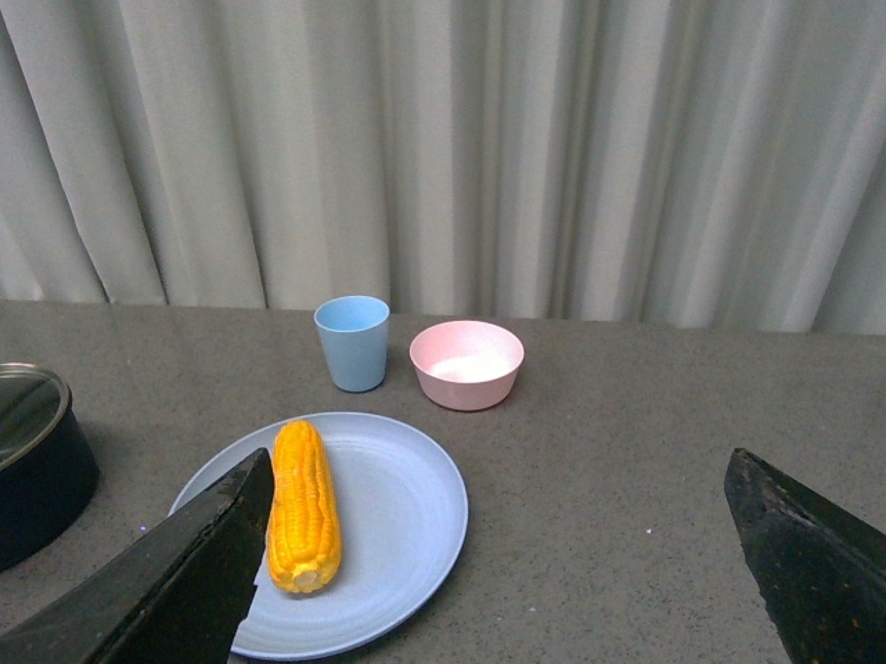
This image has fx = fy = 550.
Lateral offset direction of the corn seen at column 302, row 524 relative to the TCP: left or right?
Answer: Left
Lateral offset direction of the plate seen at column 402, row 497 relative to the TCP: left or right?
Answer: Left
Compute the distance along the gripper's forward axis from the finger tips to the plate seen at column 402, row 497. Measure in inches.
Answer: Around 9.9 in
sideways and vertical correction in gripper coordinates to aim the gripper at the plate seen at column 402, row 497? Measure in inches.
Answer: Left: 1.7 in, down: 10.7 in
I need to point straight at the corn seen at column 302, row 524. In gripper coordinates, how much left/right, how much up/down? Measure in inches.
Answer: Left: 4.1 in, down: 9.0 in
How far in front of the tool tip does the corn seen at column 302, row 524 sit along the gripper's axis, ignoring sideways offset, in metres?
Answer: Around 0.186 m
